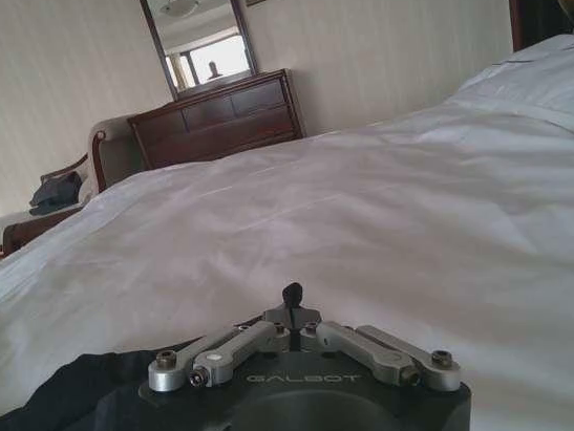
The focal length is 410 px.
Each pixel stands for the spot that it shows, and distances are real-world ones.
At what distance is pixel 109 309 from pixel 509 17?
10.922 ft

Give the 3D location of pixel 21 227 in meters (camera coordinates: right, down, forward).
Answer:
(-1.031, 0.045, 1.545)

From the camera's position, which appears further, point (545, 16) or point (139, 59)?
point (139, 59)

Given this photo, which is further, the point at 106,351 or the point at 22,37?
the point at 22,37

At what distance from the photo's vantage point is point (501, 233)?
387 mm

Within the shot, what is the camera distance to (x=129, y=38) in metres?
3.119

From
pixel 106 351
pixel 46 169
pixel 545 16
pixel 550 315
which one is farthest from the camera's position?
pixel 46 169

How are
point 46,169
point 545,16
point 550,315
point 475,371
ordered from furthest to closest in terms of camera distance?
point 46,169
point 545,16
point 550,315
point 475,371

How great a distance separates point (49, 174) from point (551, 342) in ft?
12.961

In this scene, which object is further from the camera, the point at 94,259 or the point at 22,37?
the point at 22,37

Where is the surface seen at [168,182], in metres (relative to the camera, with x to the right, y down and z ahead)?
(-0.330, -0.090, 1.135)

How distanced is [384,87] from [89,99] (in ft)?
7.675

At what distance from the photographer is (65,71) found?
127.25 inches

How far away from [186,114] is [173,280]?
2.519 meters

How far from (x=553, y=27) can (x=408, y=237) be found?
3.092m

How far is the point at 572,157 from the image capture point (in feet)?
1.665

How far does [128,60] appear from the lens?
3174mm

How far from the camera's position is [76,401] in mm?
288

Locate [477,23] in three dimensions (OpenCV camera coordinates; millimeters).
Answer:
(1324, -1334, 2917)

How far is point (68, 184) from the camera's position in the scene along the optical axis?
302.1 cm

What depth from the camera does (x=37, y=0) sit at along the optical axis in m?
3.074

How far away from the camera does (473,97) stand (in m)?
1.083

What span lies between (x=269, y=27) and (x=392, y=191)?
283.8 centimetres
